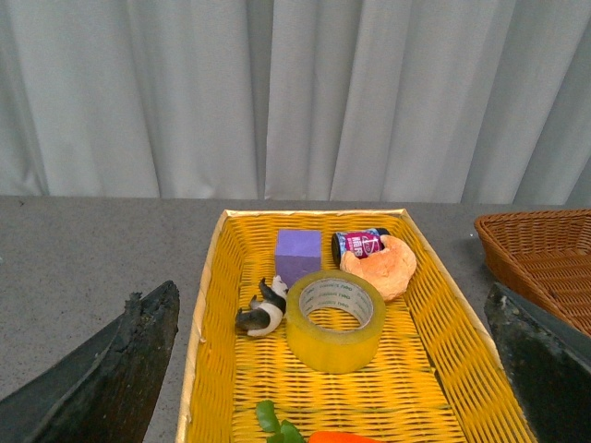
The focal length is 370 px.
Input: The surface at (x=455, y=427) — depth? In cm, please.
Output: 33.9 cm.
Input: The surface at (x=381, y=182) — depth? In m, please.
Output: 0.693 m.
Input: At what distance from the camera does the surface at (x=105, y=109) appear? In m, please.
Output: 0.583 m.
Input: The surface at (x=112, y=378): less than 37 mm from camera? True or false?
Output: False.
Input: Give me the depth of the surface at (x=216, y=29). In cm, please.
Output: 52.8 cm.
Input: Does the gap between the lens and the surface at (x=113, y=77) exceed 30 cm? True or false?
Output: True.
